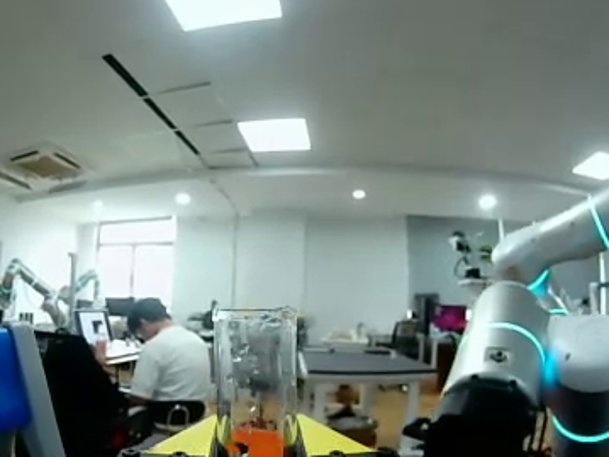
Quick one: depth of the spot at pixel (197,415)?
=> The spot at pixel (197,415) sits about 1.6 m away.
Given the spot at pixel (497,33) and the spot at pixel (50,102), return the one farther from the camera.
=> I'd go with the spot at pixel (50,102).
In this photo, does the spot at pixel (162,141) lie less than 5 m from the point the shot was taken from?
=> yes
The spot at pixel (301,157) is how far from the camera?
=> It's about 3.8 m away.
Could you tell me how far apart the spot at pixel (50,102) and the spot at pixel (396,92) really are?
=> Estimated: 2.7 m.
